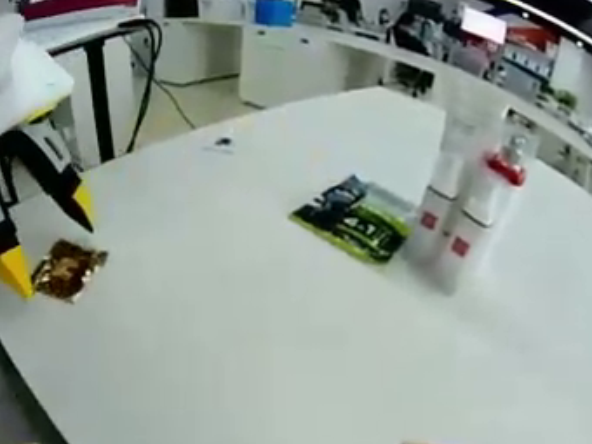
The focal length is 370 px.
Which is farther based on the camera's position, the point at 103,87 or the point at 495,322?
the point at 103,87

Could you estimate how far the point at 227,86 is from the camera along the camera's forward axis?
3679 mm

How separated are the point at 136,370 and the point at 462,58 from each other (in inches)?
202.17

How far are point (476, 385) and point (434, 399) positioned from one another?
1.88 inches

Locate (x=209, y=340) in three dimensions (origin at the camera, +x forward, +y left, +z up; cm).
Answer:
(24.4, 6.0, -8.3)

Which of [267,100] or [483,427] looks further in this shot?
[267,100]

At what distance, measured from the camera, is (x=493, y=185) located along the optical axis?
0.29m

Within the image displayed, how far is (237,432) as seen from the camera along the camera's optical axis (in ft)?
0.63

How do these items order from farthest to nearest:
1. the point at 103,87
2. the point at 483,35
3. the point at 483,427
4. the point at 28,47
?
the point at 483,35
the point at 103,87
the point at 483,427
the point at 28,47

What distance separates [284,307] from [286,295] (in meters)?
0.01

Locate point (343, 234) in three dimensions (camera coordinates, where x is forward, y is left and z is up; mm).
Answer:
(378, -49, -11)

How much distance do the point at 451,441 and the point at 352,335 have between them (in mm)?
113

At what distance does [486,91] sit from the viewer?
0.29 m

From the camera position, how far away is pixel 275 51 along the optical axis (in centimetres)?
277.2

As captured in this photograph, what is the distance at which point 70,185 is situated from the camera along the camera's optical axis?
0.857 ft

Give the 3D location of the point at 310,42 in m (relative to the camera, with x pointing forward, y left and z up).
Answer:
(2.618, -0.172, 1.388)

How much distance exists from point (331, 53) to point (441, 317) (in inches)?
109.45

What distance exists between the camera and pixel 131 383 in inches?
7.94

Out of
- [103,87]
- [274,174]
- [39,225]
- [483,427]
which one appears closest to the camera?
[483,427]

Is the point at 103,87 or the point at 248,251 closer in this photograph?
the point at 248,251

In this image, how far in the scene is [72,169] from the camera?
0.861 feet

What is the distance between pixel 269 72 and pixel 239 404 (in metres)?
3.02

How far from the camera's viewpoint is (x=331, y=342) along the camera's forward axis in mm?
264
